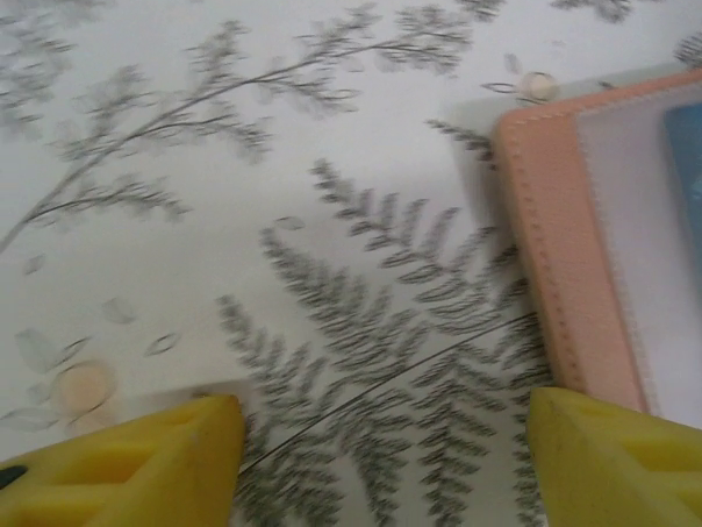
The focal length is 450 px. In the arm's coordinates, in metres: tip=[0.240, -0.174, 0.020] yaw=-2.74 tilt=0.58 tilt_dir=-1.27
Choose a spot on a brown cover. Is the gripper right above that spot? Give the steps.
Brown cover: pixel (543, 177)
Where the gripper would land: (382, 406)
Offset right in the picture ≈ 0.035 m
Offset up in the picture ≈ 0.049 m
Picture right, in the arm's axes = (cos(yaw), sin(yaw)) = (cos(-2.74), sin(-2.74)) = (-0.920, -0.391)
Picture up, in the arm's axes = (-sin(yaw), cos(yaw)) = (0.391, -0.920)
Move = offset right × picture right + offset up × picture up = 0.035 × (-0.920, -0.391) + 0.049 × (0.391, -0.920) = (-0.013, -0.059) m
Target = tip + move = (0.240, -0.174) + (-0.013, -0.059) = (0.227, -0.233) m
Length of the move = √((-0.013)² + (-0.059)²) = 0.060 m
Lined up (within 0.02 m)? 0.060 ≥ 0.02, so no
